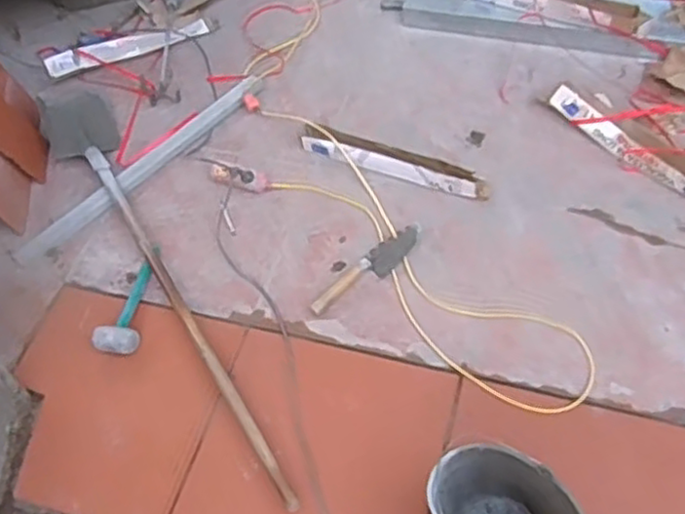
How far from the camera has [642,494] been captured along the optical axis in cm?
142.5

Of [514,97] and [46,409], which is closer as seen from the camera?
[46,409]

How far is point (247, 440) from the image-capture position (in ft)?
4.919

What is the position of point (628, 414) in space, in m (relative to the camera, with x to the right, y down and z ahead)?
(0.615, 0.337, 1.500)

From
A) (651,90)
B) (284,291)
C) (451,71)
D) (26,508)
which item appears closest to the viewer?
(26,508)

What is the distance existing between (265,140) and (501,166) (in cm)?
68.4

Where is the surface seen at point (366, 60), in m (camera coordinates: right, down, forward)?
(0.079, -0.633, 2.274)

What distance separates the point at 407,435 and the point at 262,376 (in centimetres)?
34.6

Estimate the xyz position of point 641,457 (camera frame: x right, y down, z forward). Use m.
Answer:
(0.624, 0.419, 1.456)

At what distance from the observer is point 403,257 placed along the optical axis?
1739 mm

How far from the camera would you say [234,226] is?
6.141 feet

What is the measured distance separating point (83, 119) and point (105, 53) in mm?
346

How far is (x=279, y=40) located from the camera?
231.8cm

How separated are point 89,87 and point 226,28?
48.4 cm

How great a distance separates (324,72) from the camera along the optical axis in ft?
7.461

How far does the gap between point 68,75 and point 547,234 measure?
1585mm

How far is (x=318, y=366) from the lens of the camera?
1594mm

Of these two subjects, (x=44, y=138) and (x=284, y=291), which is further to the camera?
(x=44, y=138)

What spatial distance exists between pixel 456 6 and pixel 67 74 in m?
1.271

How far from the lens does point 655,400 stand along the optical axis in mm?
1514

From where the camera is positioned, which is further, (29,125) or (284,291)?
(29,125)

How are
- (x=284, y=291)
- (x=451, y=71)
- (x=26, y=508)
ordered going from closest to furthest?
(x=26, y=508), (x=284, y=291), (x=451, y=71)

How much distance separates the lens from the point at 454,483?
1334 millimetres
